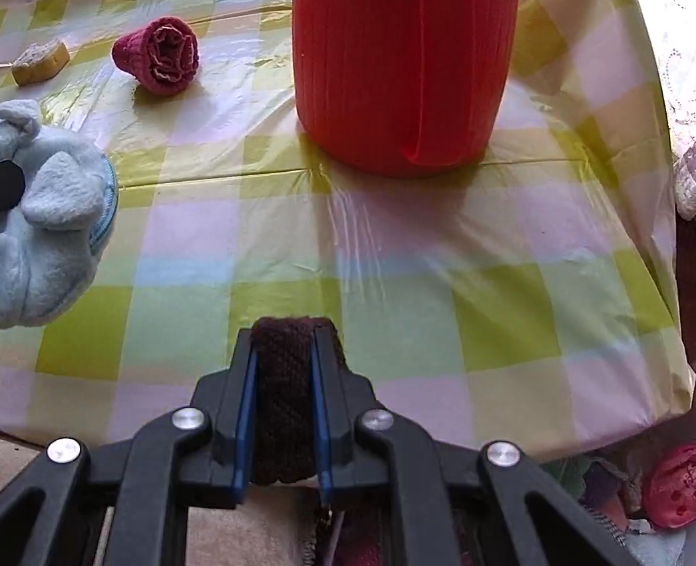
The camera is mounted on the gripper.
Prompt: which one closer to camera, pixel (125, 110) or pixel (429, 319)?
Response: pixel (429, 319)

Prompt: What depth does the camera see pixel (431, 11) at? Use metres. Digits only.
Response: 0.128

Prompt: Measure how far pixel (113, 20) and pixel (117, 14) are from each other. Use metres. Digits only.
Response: 0.011

